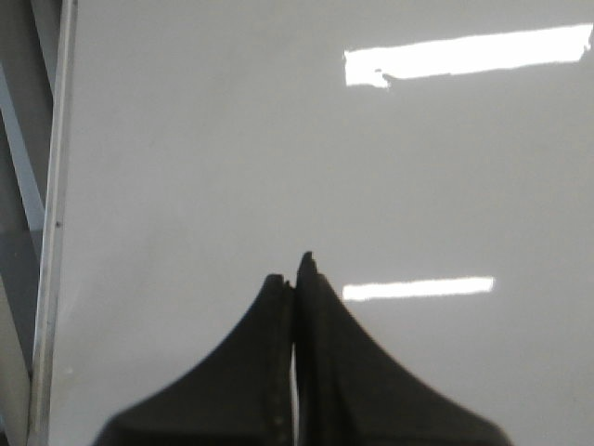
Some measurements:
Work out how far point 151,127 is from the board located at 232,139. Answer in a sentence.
Point 151,127 and the board located at 232,139 sit about 4 in from each other.
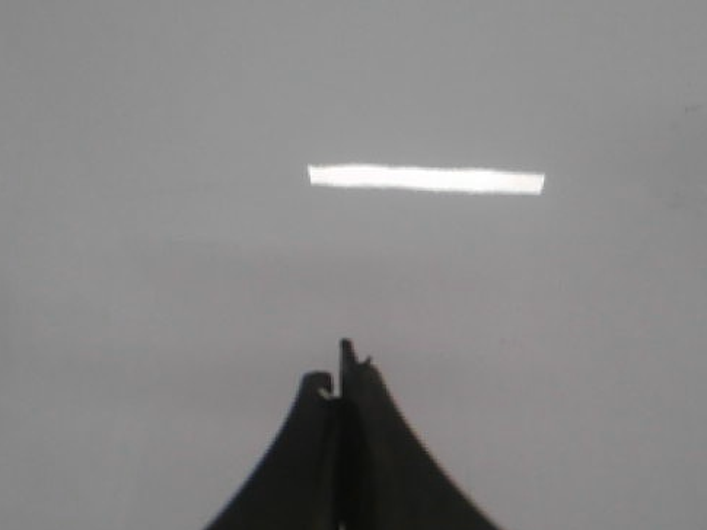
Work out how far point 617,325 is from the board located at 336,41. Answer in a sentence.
Point 617,325 and the board located at 336,41 sit about 10 in from each other.
